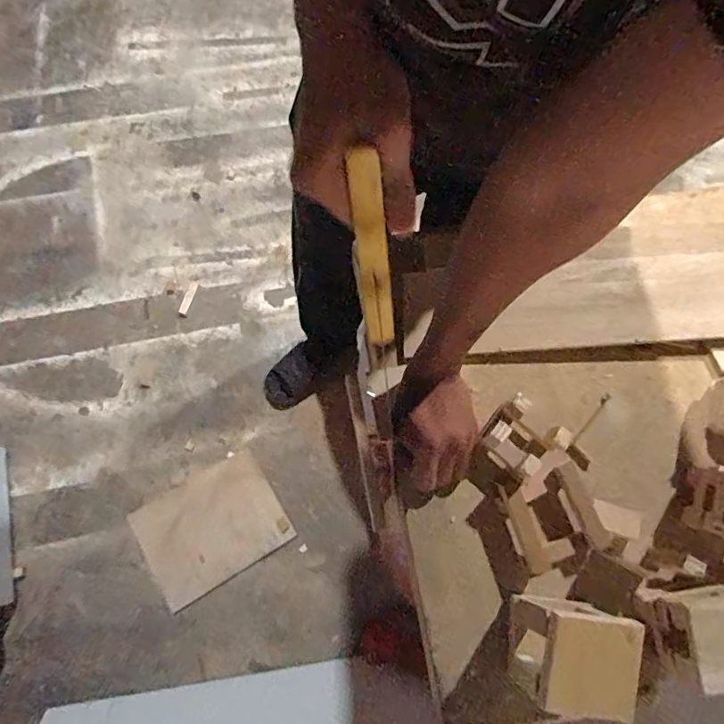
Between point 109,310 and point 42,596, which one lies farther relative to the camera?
point 109,310

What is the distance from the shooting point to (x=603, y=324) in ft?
1.875

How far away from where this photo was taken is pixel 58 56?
1526 millimetres

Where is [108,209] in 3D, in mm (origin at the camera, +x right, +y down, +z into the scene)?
(-727, -439, 1431)

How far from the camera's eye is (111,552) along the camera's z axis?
121.0cm

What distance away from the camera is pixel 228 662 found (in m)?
1.123

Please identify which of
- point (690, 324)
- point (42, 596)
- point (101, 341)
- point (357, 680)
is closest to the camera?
point (690, 324)

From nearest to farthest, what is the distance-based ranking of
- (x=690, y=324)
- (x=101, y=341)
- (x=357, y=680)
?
(x=690, y=324) → (x=357, y=680) → (x=101, y=341)

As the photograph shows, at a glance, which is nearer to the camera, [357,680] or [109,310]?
[357,680]

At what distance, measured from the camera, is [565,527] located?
1.694 feet

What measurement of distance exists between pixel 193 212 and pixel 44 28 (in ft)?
2.618

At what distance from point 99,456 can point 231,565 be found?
430 mm

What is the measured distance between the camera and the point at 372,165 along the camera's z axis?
287mm

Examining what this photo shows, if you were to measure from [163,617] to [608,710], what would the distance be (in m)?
1.074

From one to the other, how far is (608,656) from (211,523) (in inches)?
39.19

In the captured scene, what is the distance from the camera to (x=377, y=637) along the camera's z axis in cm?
110.7

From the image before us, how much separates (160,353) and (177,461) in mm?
288

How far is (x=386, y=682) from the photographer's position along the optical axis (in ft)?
3.377

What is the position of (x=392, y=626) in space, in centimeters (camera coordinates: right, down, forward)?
(6.9, 58.9, 111.2)

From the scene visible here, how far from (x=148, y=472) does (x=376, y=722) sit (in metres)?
0.767

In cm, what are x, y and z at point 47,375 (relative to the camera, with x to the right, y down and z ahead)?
(-80.7, 3.5, 128.1)

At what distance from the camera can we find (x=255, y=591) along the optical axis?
46.16 inches

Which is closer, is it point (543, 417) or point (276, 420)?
point (543, 417)
